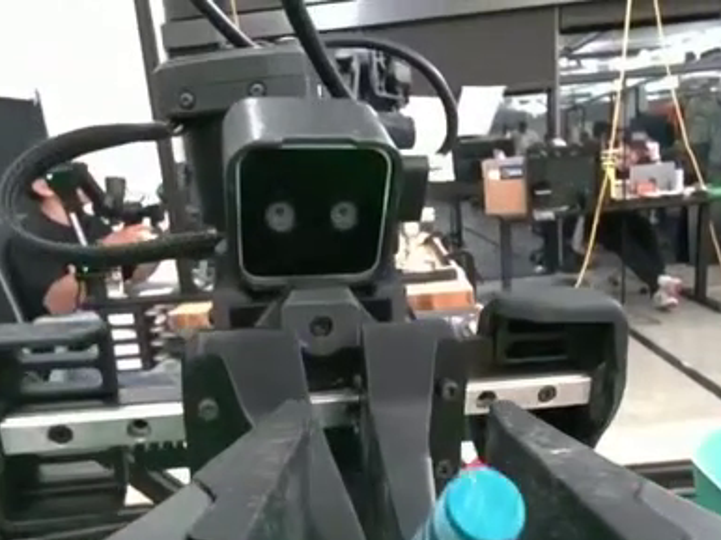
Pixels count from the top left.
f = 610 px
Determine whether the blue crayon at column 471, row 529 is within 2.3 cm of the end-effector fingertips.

Nope.

